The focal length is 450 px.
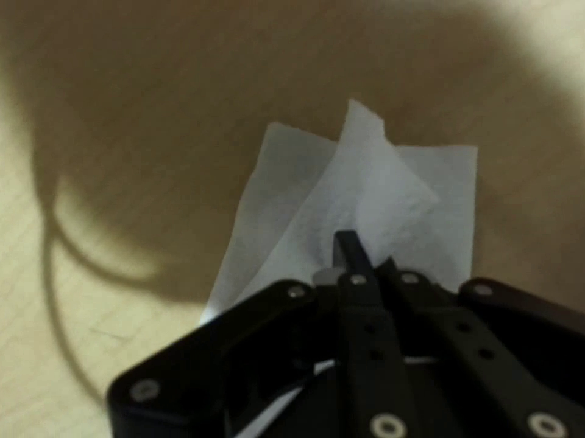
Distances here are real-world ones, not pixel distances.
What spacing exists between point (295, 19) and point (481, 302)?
0.405 feet

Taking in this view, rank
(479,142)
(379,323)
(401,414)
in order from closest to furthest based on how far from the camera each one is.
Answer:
(401,414) → (379,323) → (479,142)

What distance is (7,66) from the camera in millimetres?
185

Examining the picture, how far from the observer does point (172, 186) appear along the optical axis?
190mm

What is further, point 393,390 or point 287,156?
point 287,156

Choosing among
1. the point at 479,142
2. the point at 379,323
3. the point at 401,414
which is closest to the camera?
the point at 401,414

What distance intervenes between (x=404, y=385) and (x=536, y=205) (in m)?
0.13

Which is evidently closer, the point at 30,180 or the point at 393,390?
the point at 393,390

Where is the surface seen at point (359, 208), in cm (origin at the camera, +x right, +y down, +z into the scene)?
(2.6, -0.4, 17.6)

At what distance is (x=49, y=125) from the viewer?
18.9 centimetres

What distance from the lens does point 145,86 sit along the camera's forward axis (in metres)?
0.18

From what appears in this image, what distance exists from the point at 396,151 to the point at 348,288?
0.08m

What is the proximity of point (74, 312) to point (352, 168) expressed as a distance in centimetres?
14.4

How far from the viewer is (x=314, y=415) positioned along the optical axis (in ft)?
0.27

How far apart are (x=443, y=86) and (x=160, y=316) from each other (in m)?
0.15

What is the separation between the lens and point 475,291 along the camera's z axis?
0.403 feet

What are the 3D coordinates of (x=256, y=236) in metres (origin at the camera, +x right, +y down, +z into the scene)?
(-0.015, 0.008, 0.189)

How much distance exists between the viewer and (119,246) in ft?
0.65

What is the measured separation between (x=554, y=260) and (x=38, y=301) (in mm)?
227

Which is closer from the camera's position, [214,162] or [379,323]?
[379,323]

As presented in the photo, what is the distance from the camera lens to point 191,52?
0.18 m

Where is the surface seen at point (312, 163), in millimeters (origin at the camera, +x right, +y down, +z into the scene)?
(8, -22, 182)

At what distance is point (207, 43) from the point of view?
178 millimetres
